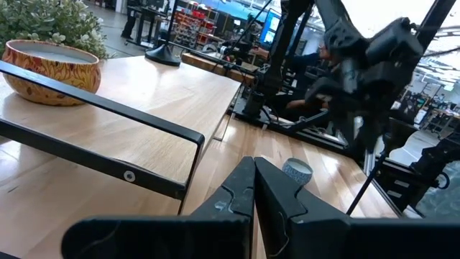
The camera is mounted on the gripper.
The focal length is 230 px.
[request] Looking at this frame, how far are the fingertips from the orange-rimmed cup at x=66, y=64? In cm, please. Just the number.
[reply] 19.9
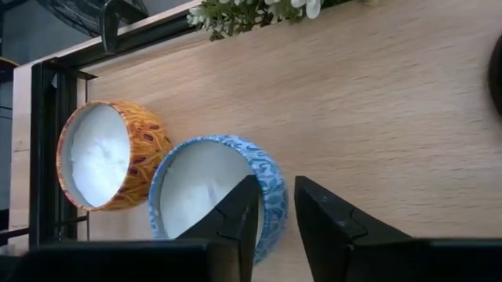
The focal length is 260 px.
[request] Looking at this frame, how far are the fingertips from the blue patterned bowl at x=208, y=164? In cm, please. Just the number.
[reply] 3.3
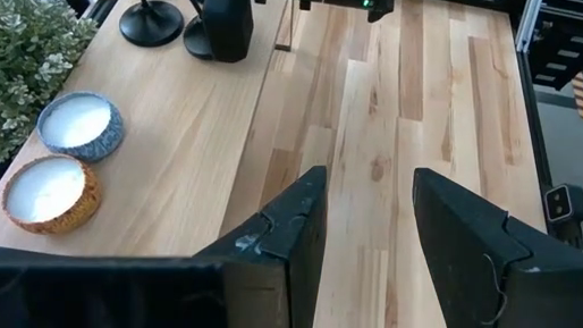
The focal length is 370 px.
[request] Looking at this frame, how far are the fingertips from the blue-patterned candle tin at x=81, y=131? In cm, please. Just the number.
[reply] 31.4
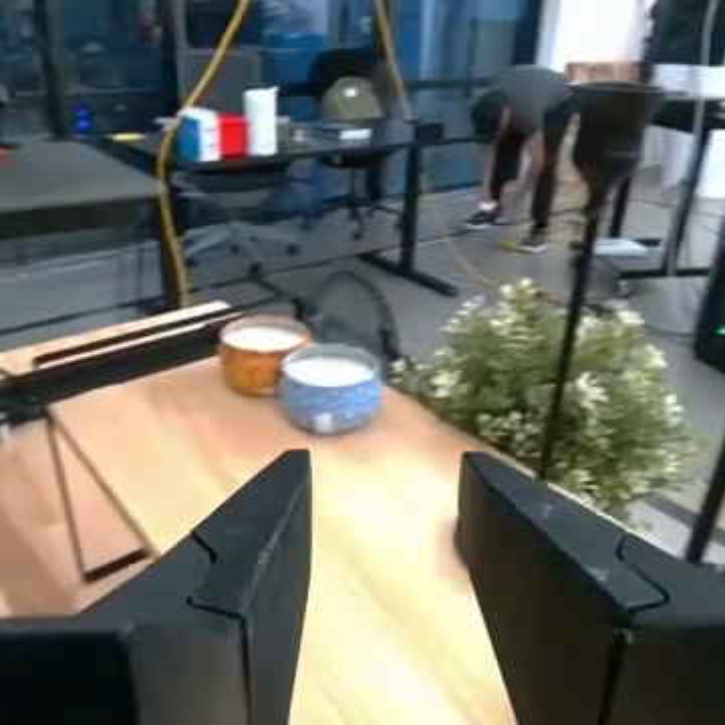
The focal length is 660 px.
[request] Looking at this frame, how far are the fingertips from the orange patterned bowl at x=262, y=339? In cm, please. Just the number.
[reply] 33.3
